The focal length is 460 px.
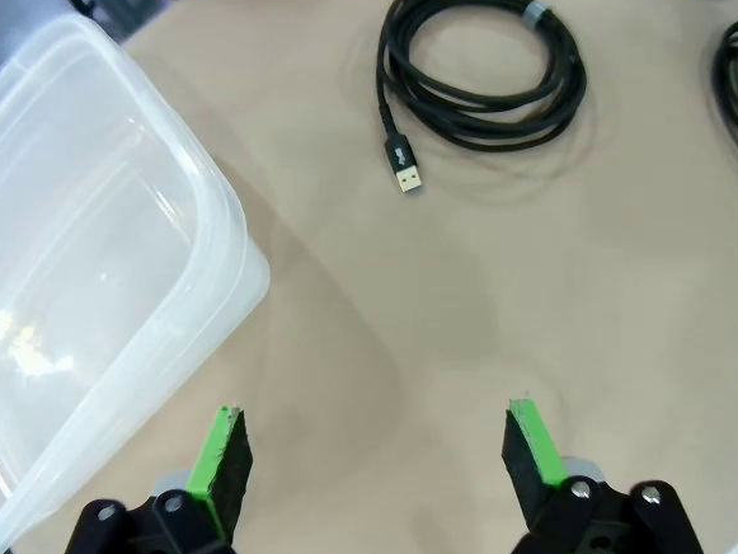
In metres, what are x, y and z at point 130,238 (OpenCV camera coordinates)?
(-0.162, -0.027, 0.283)

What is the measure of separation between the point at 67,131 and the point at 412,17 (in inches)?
9.92

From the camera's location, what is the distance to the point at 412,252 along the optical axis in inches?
10.39

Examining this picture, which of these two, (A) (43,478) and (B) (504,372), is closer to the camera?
(A) (43,478)

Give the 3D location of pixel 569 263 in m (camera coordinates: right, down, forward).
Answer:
(0.116, -0.008, 0.250)

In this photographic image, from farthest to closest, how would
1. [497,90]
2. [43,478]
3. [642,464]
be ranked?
1. [497,90]
2. [642,464]
3. [43,478]

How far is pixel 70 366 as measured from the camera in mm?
278

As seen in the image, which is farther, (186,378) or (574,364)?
(186,378)

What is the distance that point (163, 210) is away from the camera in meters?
0.28

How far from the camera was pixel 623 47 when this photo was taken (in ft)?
0.87

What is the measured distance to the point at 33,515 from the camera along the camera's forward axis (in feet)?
0.69

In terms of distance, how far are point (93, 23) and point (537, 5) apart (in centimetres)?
27.2

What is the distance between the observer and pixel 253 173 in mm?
285

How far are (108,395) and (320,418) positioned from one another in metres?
0.12

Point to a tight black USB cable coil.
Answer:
(398, 52)

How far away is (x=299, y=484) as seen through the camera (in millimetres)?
253

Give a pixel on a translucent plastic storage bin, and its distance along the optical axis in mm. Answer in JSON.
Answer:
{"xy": [100, 263], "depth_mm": 285}

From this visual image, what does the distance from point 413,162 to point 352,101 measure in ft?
0.20

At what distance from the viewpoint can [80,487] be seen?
258 millimetres
